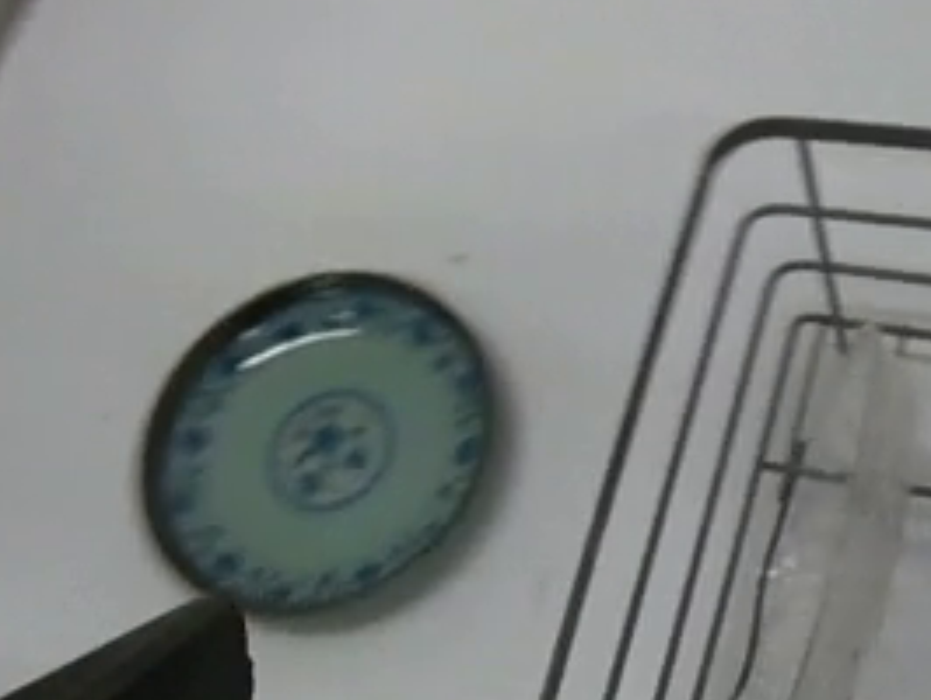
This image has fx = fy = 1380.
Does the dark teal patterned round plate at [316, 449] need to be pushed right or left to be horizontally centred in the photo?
right
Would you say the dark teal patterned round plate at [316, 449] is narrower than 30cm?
Yes.
